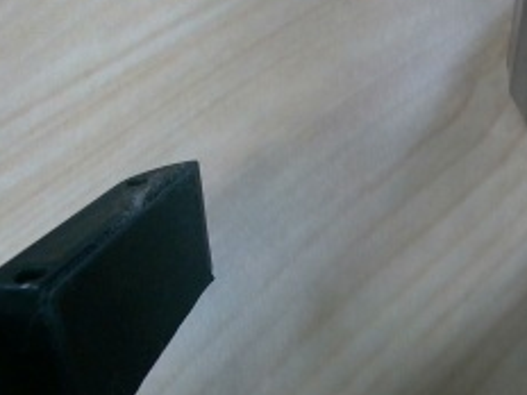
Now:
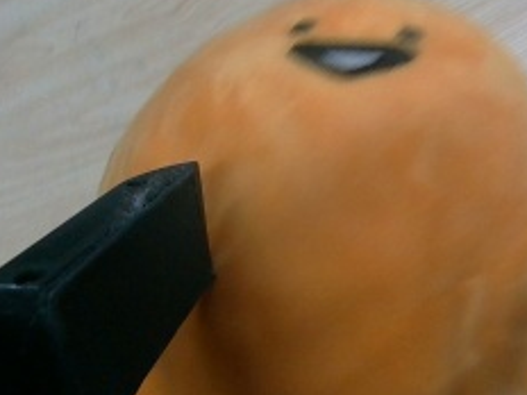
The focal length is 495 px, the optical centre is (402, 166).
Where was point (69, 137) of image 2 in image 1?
out of view
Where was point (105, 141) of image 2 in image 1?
out of view
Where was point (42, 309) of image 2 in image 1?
on the gripper
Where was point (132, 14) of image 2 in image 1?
out of view
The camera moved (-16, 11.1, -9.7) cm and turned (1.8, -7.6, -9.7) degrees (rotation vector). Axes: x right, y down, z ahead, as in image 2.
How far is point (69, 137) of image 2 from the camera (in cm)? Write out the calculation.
Match in image 1: out of view, so can't triangulate
Depth by eye ≈ 22.9 cm
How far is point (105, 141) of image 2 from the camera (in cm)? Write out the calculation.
Match in image 1: out of view, so can't triangulate
Depth by eye ≈ 22.7 cm
